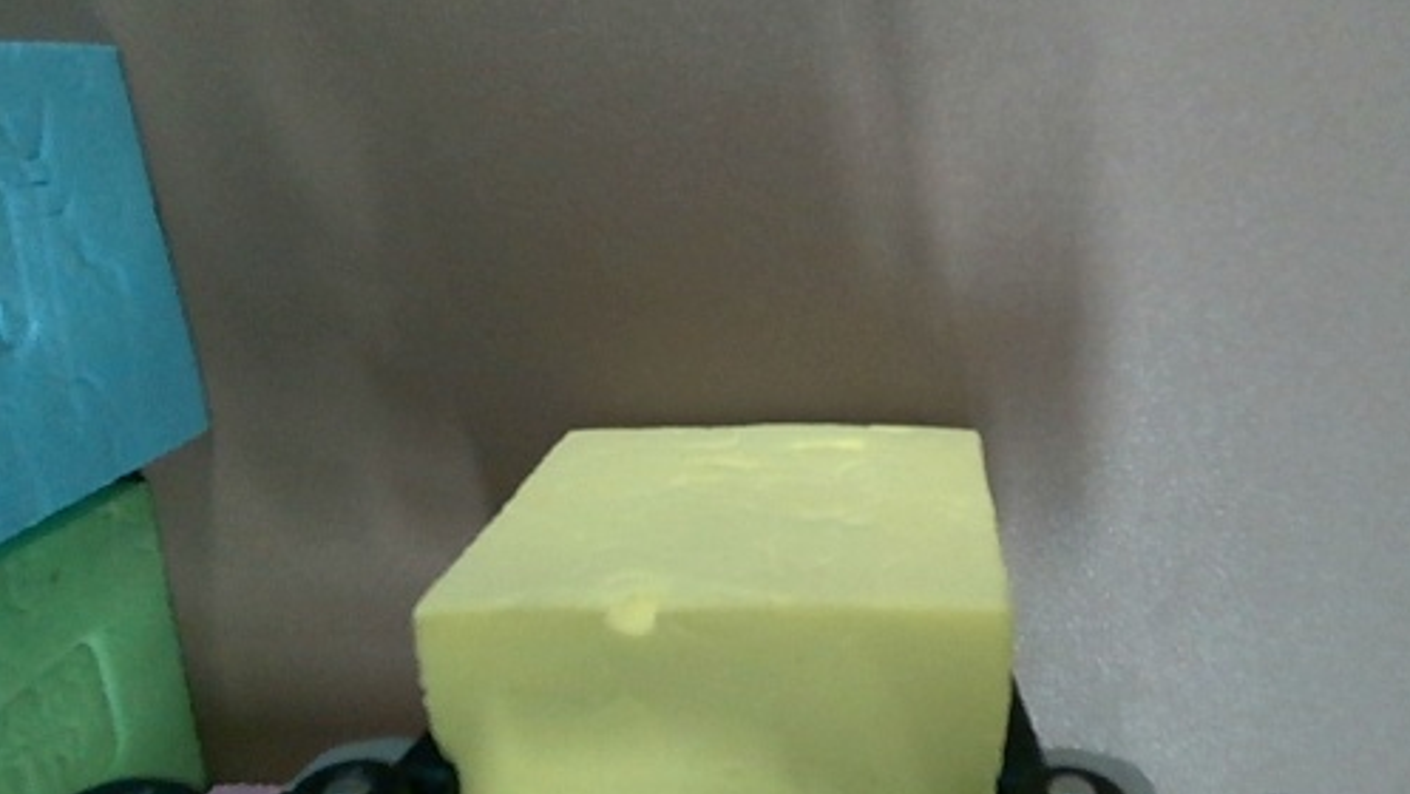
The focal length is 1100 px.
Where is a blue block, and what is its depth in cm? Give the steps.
Position in the image: (49, 338)
Endpoints: (56, 46), (56, 511)
Apparent span = 511 - 46 = 465 px
Real span ~ 6.4 cm
Distance = focal length * real span / apparent span = 1100 * 6.4 / 465 = 15.1 cm
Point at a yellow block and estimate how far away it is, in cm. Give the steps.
Position in the image: (716, 656)
Endpoints: (426, 700), (1005, 700)
Apparent span = 1005 - 426 = 579 px
Real span ~ 6.1 cm
Distance = focal length * real span / apparent span = 1100 * 6.1 / 579 = 11.6 cm
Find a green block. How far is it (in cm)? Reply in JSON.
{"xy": [49, 693], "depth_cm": 15.7}
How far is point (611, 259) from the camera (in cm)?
16.6
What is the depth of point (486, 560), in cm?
12.5
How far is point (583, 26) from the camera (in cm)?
15.9
